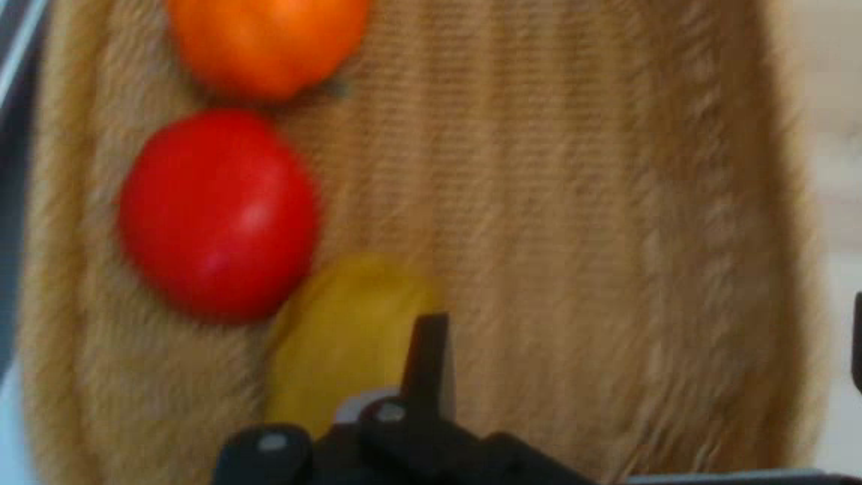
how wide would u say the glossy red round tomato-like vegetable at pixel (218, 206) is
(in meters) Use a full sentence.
From the image, the width of the glossy red round tomato-like vegetable at pixel (218, 206) is estimated at 0.074 m.
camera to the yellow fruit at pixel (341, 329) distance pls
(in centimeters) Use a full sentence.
The distance between the lens and the yellow fruit at pixel (341, 329) is 30.5 cm.
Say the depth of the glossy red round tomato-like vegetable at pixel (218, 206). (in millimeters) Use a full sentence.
The camera sees the glossy red round tomato-like vegetable at pixel (218, 206) at a depth of 314 mm.
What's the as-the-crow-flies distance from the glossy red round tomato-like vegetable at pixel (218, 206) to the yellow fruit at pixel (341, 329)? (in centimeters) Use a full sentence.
Taking depth into account, the glossy red round tomato-like vegetable at pixel (218, 206) and the yellow fruit at pixel (341, 329) are 6.1 cm apart.
